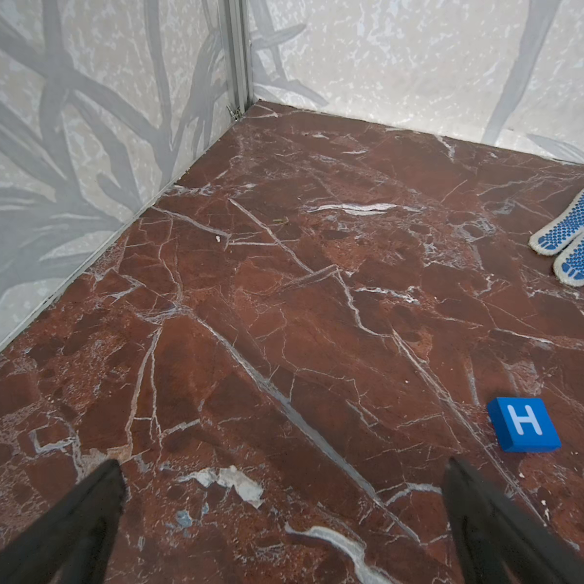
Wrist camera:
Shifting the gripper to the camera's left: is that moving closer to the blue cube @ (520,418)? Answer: no
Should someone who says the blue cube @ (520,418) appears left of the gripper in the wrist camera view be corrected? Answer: yes
